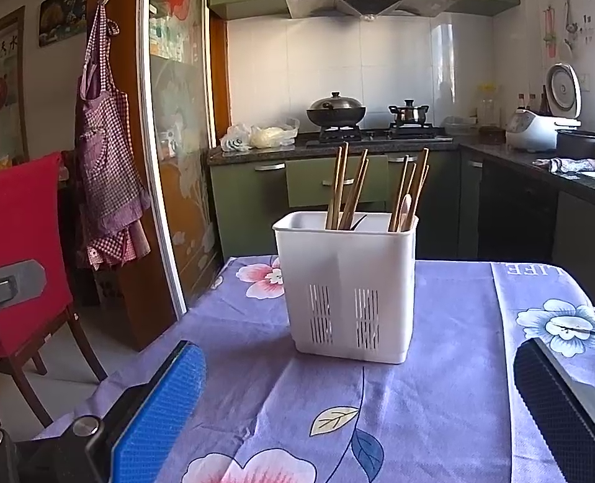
The estimated depth of the spot at pixel (433, 113) from the camera is 2.22m.
The distance from the camera to the spot at pixel (228, 46) is 2.16m.
Between the spot at pixel (462, 85) and the spot at pixel (548, 408), the one lying at greater depth is the spot at pixel (462, 85).
The spot at pixel (285, 8) appears at a camera distance of 1.93m.
The vector from the spot at pixel (327, 116) to the spot at pixel (462, 85) has a length of 0.99m.
The spot at pixel (494, 46) appears at a camera distance of 2.01m.
The z-distance from the camera to the spot at pixel (327, 116) is 1.91m.
